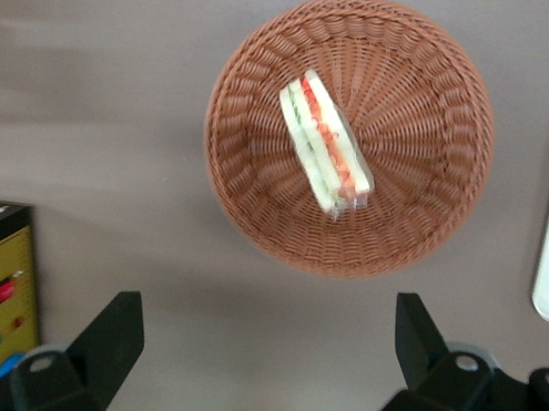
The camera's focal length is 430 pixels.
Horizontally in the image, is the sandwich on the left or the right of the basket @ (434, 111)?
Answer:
left
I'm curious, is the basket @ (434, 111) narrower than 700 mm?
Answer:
yep
